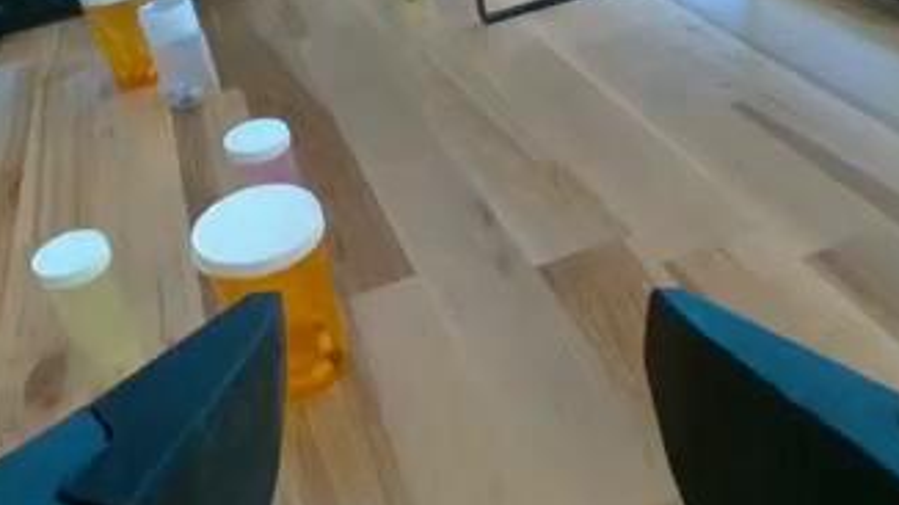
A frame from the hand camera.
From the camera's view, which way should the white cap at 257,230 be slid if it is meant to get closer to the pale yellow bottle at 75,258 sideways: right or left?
Left
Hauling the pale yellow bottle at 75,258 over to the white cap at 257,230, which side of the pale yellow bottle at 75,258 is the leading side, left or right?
Right
